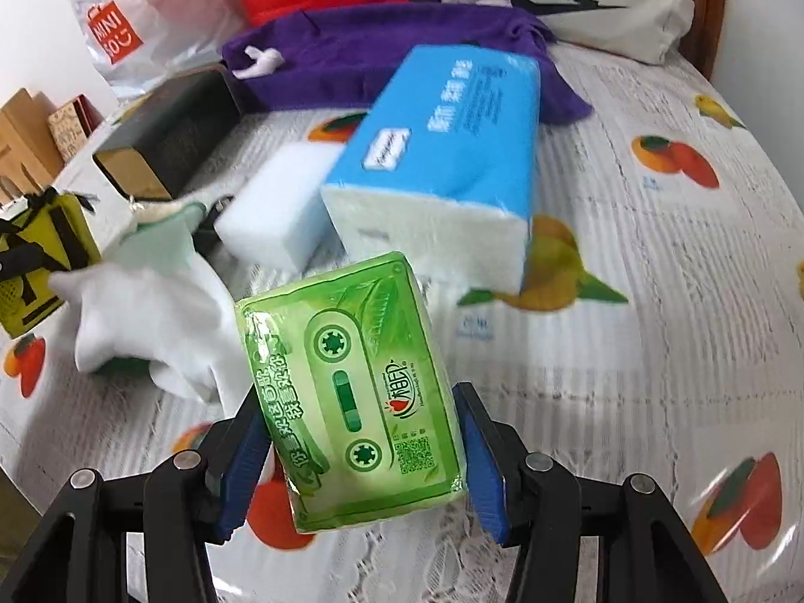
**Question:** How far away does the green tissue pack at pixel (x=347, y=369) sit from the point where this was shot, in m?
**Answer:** 0.10 m

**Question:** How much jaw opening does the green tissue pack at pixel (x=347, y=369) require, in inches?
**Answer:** 2 in

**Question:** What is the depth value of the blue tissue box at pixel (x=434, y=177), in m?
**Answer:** 0.14 m

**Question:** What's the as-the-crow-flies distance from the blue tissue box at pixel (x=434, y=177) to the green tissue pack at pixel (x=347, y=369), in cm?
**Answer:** 8 cm

